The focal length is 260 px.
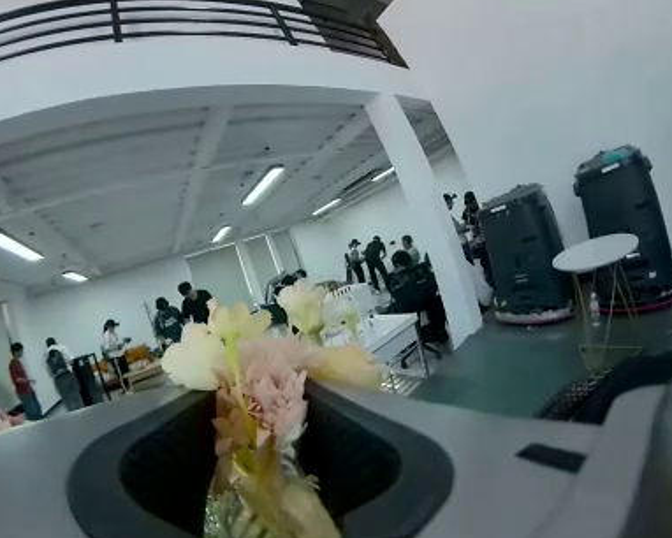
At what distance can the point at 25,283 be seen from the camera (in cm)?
289.4

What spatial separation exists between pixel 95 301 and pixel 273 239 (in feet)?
12.867

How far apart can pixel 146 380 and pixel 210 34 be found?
537.8cm

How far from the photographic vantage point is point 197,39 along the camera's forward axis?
1.227 m

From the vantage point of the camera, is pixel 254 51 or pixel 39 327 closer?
pixel 254 51

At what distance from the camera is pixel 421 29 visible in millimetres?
2529

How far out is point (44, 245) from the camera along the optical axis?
226.4 cm

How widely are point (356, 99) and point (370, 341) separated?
6.792ft

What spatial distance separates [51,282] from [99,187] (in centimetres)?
348.7

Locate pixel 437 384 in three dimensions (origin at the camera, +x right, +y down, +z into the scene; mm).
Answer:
(798, 866, 2030)

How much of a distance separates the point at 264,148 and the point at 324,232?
3.330m

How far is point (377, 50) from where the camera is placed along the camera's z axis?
2892mm

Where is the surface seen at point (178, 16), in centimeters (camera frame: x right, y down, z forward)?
(-109.2, -205.6, 134.1)

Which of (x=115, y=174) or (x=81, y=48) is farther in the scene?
(x=115, y=174)

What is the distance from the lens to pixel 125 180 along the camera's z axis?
2099 mm

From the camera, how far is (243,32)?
1707 millimetres

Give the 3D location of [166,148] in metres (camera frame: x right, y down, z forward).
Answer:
(-1.551, -1.167, 2.016)

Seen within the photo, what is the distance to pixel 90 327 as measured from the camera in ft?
12.044

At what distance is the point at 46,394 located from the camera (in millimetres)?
2966

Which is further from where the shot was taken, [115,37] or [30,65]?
[115,37]

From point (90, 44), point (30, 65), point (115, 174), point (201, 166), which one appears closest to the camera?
point (30, 65)

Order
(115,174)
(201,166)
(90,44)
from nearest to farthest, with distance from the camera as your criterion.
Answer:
(90,44), (115,174), (201,166)

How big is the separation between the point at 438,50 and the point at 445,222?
1993 mm
